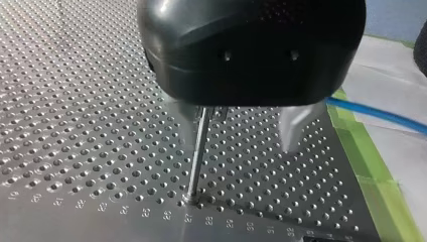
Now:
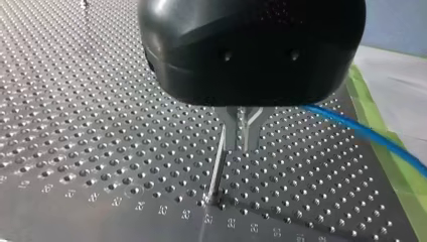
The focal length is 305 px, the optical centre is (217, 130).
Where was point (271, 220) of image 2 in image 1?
[245, 215]
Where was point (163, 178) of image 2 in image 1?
[145, 182]
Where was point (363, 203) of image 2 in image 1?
[327, 193]
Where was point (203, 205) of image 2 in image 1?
[183, 205]
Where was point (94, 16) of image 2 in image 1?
[68, 9]
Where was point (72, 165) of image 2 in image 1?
[57, 173]
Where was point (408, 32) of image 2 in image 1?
[381, 14]
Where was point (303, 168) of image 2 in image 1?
[275, 163]
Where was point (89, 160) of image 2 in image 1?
[73, 167]
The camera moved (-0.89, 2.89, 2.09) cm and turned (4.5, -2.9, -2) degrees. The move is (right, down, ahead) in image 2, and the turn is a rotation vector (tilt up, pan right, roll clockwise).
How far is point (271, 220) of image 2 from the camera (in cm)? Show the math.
In image 1: (245, 215)
Lens distortion: small
With the camera's turn undone = (245, 215) rotated by (-4.5, 2.9, 2) degrees = (258, 243)
Parallax in y = 243 - 220 = 23 px
Pixels from centre = 243 - 130 = 113 px
Depth = (focal length * move down - pixels from centre * move ahead) / parallax = (305 * 2.89 - 113 * 2.09) / 23 = (881.45 - 236.17) / 23 = 645.28 / 23 = 28.1 cm
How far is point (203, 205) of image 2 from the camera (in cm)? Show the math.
In image 1: (183, 205)
Lens distortion: small
With the camera's turn undone = (183, 205) rotated by (-4.5, 2.9, 2) degrees = (195, 230)
Parallax in y = 230 - 205 = 25 px
Pixels from centre = 230 - 130 = 100 px
Depth = (focal length * move down - pixels from centre * move ahead) / parallax = (305 * 2.89 - 100 * 2.09) / 25 = (881.45 - 209) / 25 = 672.45 / 25 = 26.9 cm
